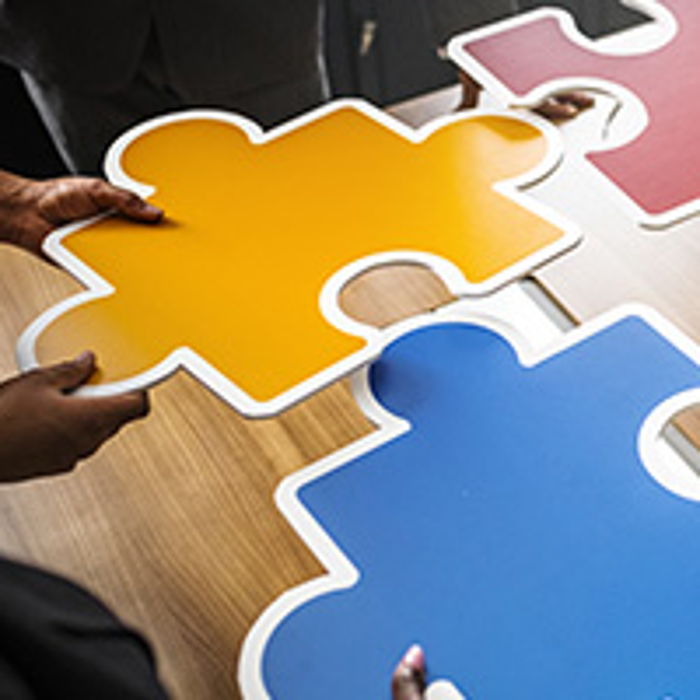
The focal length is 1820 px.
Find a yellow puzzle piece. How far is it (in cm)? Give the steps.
Pixel: (285, 243)
Edge pixels: (26, 334), (551, 166)
Size in pixels = sqrt((551 - 26)^2 + (334 - 166)^2) = 551 px
Real size: about 42.6 cm
Distance = focal length * real size / size in pixels = 1820 * 42.6 / 551 = 140.7 cm
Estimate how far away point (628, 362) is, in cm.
133.6
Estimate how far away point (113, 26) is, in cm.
184.5
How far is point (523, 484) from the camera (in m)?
1.257
